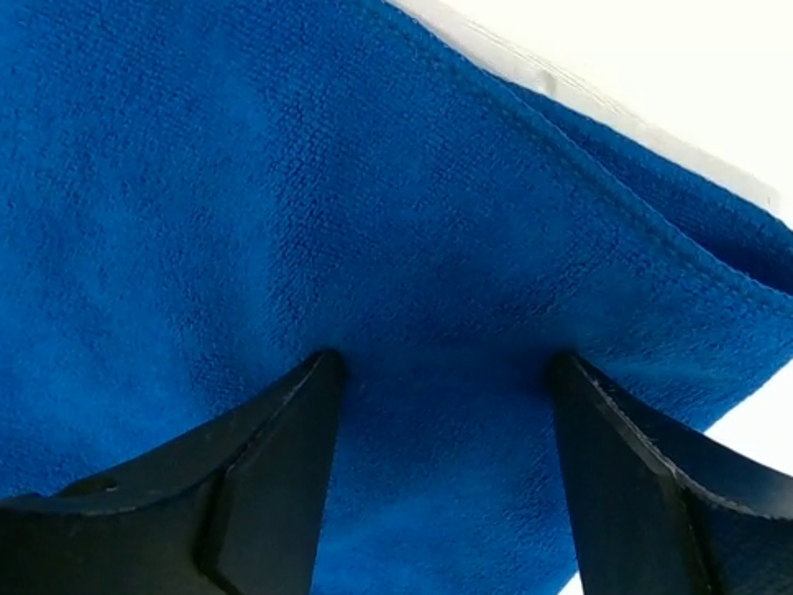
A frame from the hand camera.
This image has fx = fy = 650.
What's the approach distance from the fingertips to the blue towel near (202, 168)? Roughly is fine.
Around 2 cm to go.

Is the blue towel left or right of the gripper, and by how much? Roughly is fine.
My estimate is 5 cm to the left.

